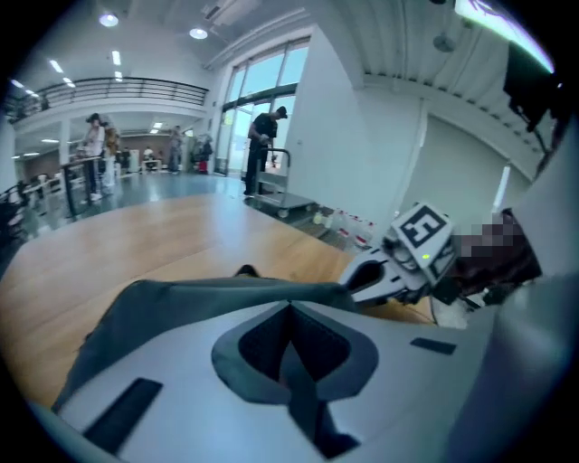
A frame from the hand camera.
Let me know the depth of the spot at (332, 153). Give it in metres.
2.193m
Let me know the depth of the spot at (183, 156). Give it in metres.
4.047m
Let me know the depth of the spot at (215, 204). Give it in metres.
0.544m
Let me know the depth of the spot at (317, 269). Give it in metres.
0.313m
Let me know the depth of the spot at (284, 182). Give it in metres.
1.654m
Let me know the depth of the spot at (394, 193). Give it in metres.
1.788m
